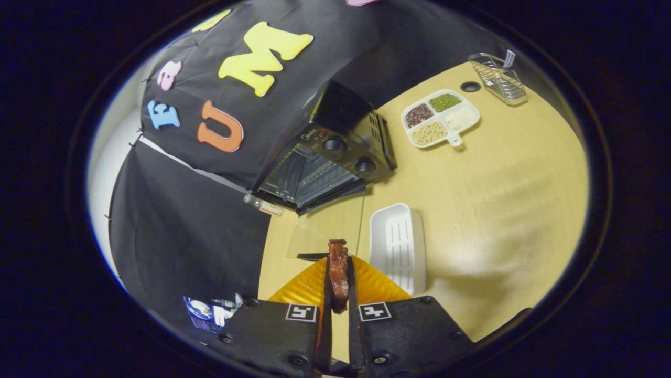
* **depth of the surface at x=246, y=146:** 72.6 cm
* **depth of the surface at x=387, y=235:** 25.4 cm
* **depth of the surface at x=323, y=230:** 43.6 cm
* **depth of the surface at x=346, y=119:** 26.8 cm
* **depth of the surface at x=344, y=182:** 38.2 cm
